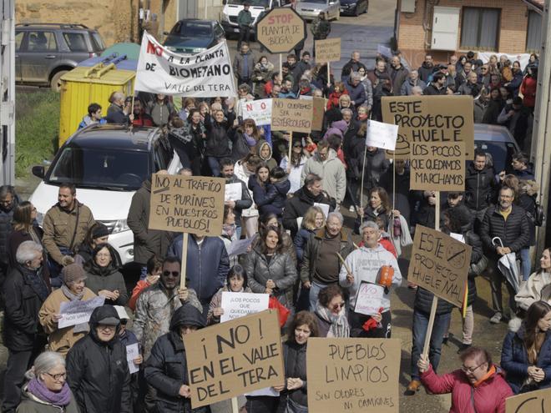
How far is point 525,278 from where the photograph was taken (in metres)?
12.6

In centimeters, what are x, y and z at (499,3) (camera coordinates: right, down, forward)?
(709, -641, 3497)

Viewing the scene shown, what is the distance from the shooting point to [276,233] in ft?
34.1

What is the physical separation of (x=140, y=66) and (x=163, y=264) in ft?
27.6

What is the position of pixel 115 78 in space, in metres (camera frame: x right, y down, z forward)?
(-2.97, -2.37, 20.77)

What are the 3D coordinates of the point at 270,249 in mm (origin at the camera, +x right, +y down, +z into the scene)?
(-43, 398, 10396)

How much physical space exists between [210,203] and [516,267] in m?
4.03

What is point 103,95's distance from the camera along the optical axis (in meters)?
20.3

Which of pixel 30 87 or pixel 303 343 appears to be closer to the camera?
pixel 303 343

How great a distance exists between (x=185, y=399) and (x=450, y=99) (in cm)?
508

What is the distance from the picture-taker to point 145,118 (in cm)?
1826

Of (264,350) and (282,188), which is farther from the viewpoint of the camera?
(282,188)

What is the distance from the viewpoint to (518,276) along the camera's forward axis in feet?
40.2

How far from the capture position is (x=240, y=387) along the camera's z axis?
24.3ft

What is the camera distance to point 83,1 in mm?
32611

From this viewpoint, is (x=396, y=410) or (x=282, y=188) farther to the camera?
(x=282, y=188)

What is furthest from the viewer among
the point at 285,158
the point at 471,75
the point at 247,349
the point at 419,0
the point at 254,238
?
the point at 419,0

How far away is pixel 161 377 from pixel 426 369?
191cm

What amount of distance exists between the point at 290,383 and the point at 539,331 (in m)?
1.99

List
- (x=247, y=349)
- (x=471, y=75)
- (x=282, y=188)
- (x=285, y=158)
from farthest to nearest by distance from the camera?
(x=471, y=75)
(x=285, y=158)
(x=282, y=188)
(x=247, y=349)

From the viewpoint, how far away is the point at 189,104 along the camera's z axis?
61.4ft

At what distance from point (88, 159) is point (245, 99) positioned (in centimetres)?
476

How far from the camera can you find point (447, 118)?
38.5 ft
